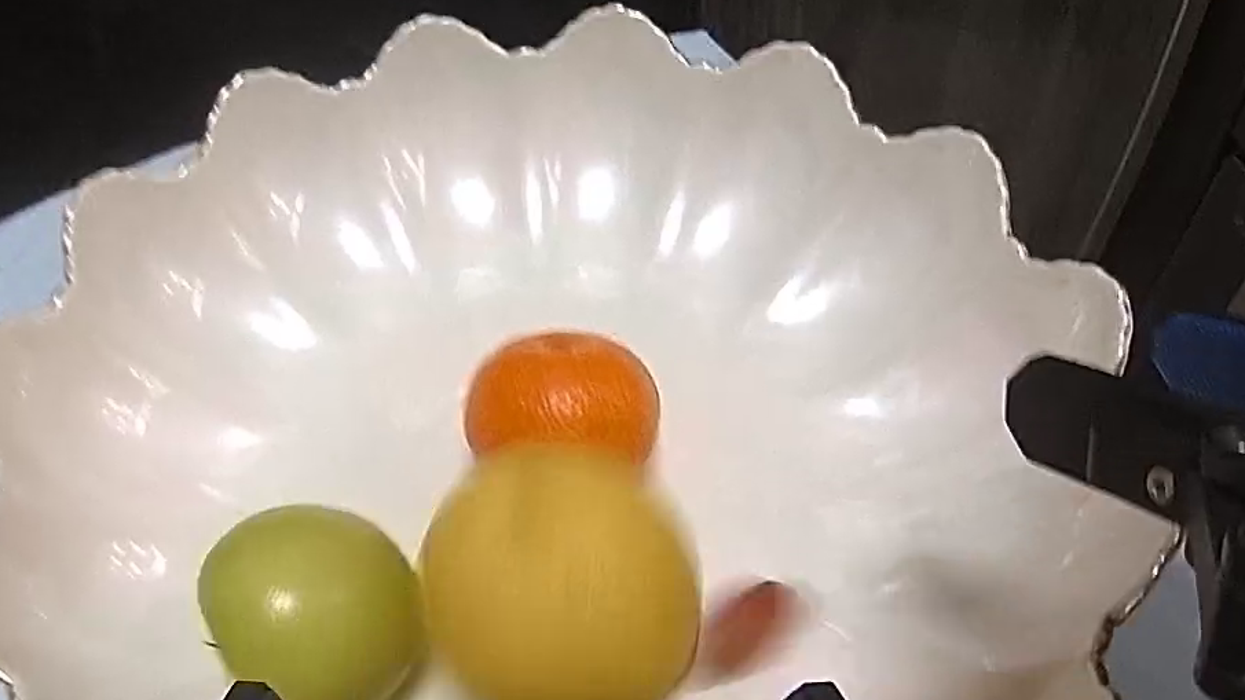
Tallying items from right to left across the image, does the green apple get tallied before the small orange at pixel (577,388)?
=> no
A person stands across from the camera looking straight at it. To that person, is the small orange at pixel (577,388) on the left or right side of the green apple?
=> left
